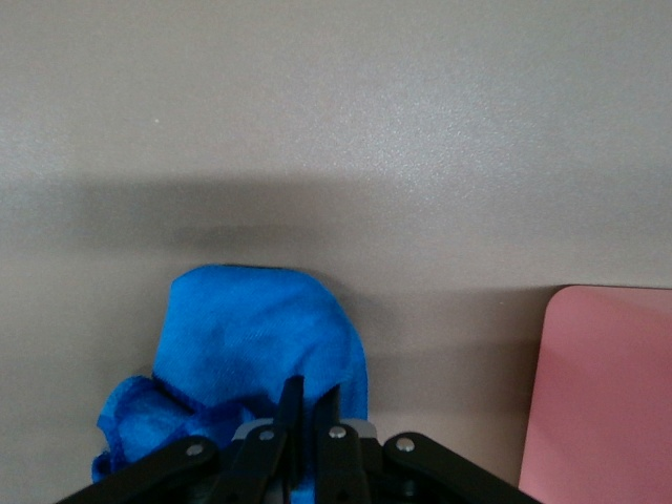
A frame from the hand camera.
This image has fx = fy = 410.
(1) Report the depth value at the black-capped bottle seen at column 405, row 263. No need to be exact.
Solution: I can't find the black-capped bottle in this picture.
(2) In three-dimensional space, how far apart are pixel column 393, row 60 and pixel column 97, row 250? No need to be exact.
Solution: Close to 15 centimeters.
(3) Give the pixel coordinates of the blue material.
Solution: column 252, row 347
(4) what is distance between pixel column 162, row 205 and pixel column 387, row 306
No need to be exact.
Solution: About 10 centimeters.
